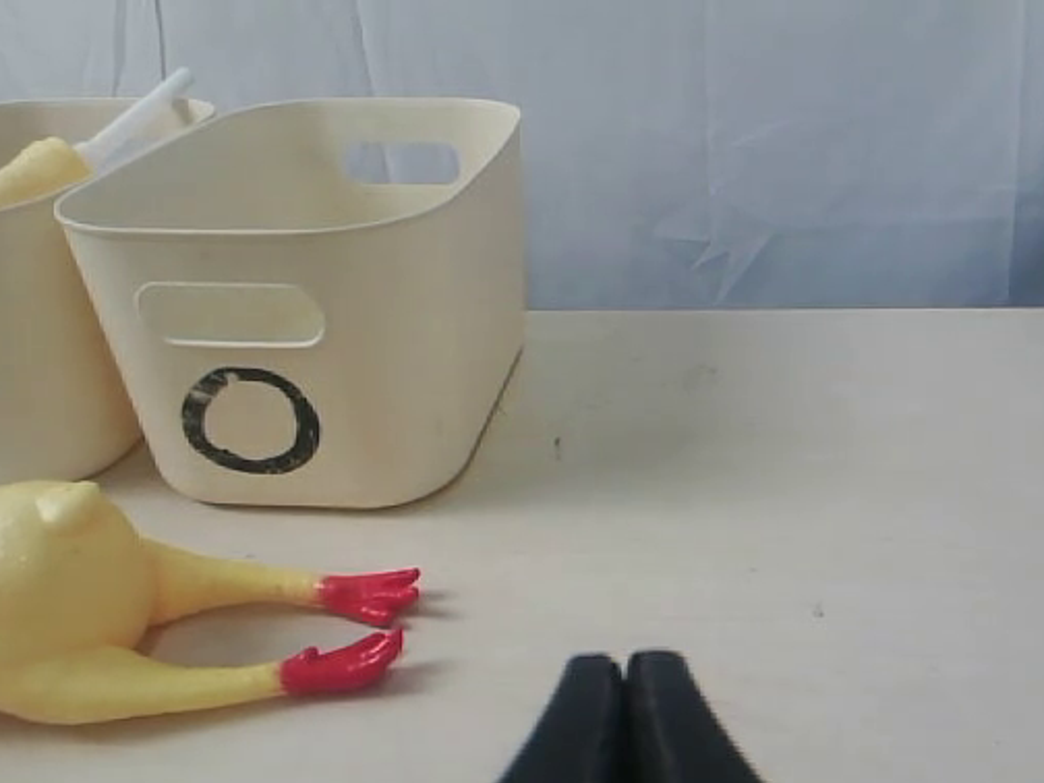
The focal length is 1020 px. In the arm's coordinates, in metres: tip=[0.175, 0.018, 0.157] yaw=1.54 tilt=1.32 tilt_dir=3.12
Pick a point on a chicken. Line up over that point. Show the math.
Chicken: at (69, 585)
Where the gripper would land: below the image
Gap right in the image ≈ -0.196 m
Gap up in the image ≈ 0.193 m
Image right, in the arm's axes = (cos(yaw), sin(yaw)) = (cos(1.54), sin(1.54)) = (0.031, 1.000)
Image up, in the arm's axes = (-sin(yaw), cos(yaw)) = (-1.000, 0.031)
Move = gap right × image right + gap up × image up = -0.196 × (0.031, 1.000) + 0.193 × (-1.000, 0.031) = (-0.199, -0.190) m
New position = tip + move = (0.175, 0.018) + (-0.199, -0.190) = (-0.024, -0.172) m
Distance to move = √((-0.199)² + (-0.190)²) = 0.275 m
Lined up before the move (within 0.02 m)? 0.275 ≥ 0.02, so no
